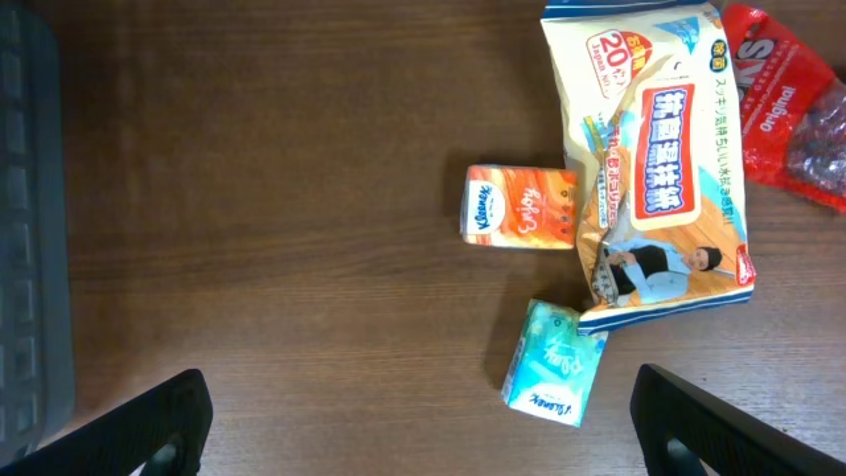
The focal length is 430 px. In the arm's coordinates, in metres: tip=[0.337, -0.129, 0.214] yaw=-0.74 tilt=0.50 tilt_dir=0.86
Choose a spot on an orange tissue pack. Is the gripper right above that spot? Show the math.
Orange tissue pack: at (518, 206)
Spot straight below the gripper: (426, 298)
Gap right in the picture ≈ 0.062 m
Gap up in the picture ≈ 0.065 m
Picture right, in the arm's axes = (cos(yaw), sin(yaw)) = (cos(-0.74), sin(-0.74)) = (0.738, -0.674)
Picture up, in the arm's axes = (-sin(yaw), cos(yaw)) = (0.674, 0.738)
Move = gap right × picture right + gap up × picture up = 0.062 × (0.738, -0.674) + 0.065 × (0.674, 0.738) = (0.090, 0.006) m
Goal = tip + move = (0.337, -0.129) + (0.090, 0.006) = (0.427, -0.123) m
Length of the move = √(0.090² + 0.006²) = 0.090 m
Lined up (within 0.02 m)? 0.090 ≥ 0.02, so no
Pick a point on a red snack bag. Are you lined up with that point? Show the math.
Red snack bag: at (791, 91)
Spot straight below the gripper: (426, 298)
Gap right in the picture ≈ 0.236 m
Gap up in the picture ≈ 0.140 m
Picture right, in the arm's axes = (cos(yaw), sin(yaw)) = (cos(-0.74), sin(-0.74)) = (0.738, -0.674)
Picture up, in the arm's axes = (-sin(yaw), cos(yaw)) = (0.674, 0.738)
Move = gap right × picture right + gap up × picture up = 0.236 × (0.738, -0.674) + 0.140 × (0.674, 0.738) = (0.269, -0.056) m
Goal = tip + move = (0.337, -0.129) + (0.269, -0.056) = (0.606, -0.185) m
Length of the move = √(0.269² + (-0.056)²) = 0.275 m
Lined up (within 0.02 m)? 0.275 ≥ 0.02, so no
